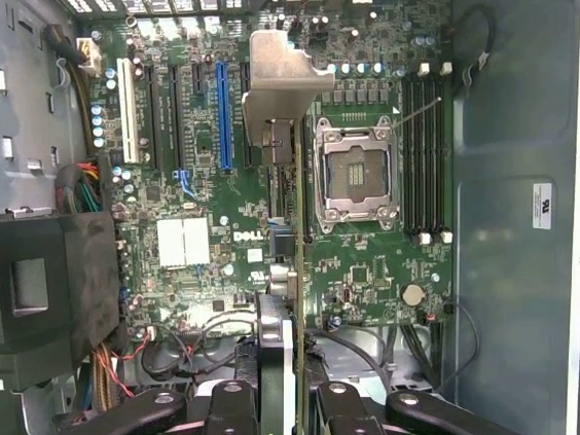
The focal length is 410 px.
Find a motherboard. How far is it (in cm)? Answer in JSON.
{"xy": [203, 210], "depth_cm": 36.2}
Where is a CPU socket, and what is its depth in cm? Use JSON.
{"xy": [356, 166], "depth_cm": 36.3}
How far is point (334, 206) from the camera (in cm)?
36.4
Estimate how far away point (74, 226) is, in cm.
26.4
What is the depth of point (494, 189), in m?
0.32
